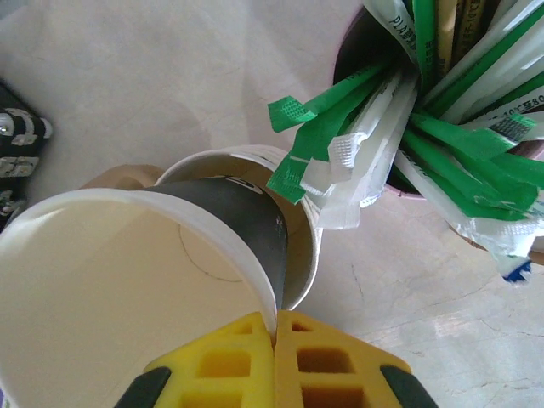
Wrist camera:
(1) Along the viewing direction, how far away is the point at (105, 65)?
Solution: 34.7cm from the camera.
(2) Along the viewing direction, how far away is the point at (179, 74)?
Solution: 33.2cm from the camera.
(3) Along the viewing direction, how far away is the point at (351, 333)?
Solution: 33.7cm from the camera.
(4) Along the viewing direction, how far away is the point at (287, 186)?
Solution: 12.1cm from the camera.
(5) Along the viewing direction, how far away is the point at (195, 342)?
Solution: 7.1cm from the camera.
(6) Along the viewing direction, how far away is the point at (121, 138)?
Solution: 35.7cm from the camera.
